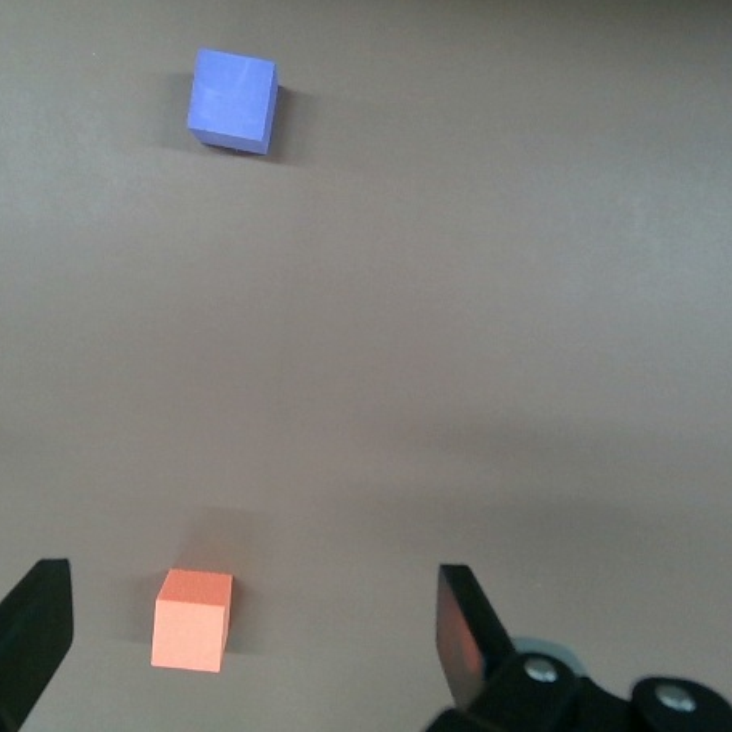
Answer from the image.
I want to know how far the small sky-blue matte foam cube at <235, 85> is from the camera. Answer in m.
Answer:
0.471
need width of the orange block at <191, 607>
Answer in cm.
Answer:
6.3
